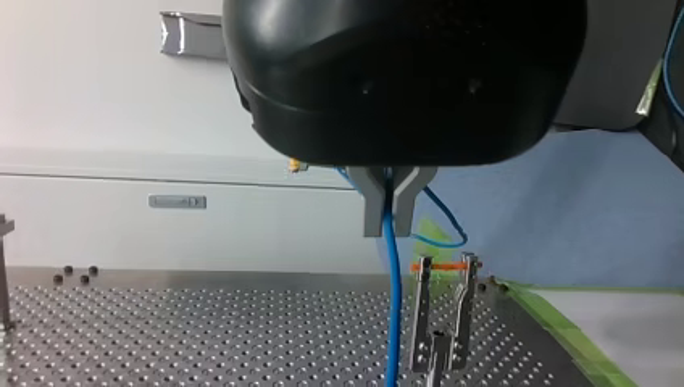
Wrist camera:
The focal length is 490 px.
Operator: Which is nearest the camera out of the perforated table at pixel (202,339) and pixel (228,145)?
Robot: Looks like the perforated table at pixel (202,339).
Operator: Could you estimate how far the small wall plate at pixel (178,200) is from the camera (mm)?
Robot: About 1063 millimetres.
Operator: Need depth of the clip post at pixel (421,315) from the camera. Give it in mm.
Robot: The depth is 249 millimetres.
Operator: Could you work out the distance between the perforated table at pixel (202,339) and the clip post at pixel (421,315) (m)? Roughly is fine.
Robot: Roughly 0.29 metres in a straight line.
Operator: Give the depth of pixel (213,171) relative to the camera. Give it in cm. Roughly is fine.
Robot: About 110 centimetres.
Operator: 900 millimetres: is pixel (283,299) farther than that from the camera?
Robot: No
